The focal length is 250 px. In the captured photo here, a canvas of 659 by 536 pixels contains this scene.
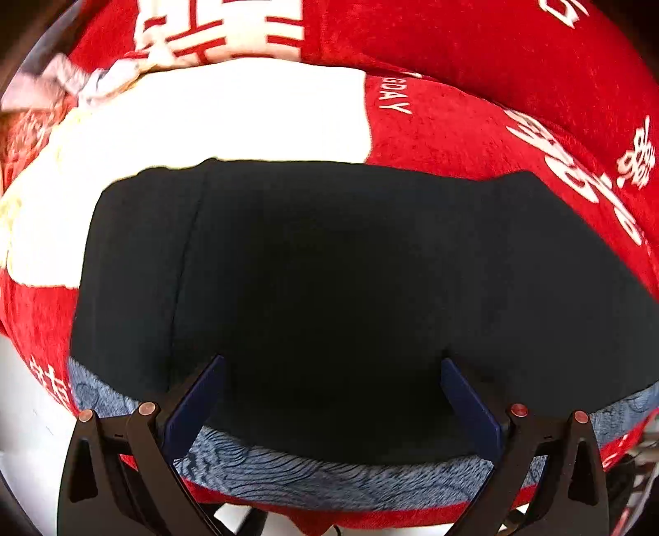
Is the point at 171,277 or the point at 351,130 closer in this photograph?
the point at 171,277

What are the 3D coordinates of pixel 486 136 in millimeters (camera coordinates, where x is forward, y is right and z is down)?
(207, 172, -159)

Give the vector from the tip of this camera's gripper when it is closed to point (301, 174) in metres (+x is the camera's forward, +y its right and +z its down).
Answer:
(0.013, -0.018, -0.099)

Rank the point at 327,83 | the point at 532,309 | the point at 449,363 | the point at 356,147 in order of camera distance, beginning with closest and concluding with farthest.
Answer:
the point at 449,363
the point at 532,309
the point at 356,147
the point at 327,83

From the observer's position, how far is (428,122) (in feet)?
0.680

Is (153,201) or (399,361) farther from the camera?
(153,201)

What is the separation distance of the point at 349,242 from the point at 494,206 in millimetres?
106

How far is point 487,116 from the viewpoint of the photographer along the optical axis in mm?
233

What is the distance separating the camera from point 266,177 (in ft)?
0.469

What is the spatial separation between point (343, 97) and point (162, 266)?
237 mm

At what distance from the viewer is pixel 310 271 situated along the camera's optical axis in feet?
0.407

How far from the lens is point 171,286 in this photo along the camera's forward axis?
0.120 metres

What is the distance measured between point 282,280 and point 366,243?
47 millimetres

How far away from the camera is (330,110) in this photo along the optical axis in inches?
8.02

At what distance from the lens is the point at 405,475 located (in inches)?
3.89

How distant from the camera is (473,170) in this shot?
0.178 m

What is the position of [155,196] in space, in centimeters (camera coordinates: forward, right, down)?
(14.2, -12.5, -6.0)

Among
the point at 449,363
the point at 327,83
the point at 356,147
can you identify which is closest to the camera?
the point at 449,363

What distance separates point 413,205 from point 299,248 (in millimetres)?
70

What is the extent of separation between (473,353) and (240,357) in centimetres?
11.5

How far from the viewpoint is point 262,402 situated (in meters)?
0.106

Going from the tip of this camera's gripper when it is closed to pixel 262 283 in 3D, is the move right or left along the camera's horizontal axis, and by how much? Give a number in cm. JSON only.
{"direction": "left", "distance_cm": 3.4}

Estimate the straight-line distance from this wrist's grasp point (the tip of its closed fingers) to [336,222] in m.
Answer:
0.065

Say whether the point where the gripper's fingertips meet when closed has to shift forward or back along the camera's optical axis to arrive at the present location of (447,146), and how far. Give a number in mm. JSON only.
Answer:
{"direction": "forward", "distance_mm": 59}

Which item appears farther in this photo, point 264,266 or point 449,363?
point 264,266

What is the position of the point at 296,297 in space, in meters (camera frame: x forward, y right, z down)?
(0.120, -0.016, 0.008)

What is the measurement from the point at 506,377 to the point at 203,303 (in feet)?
0.544
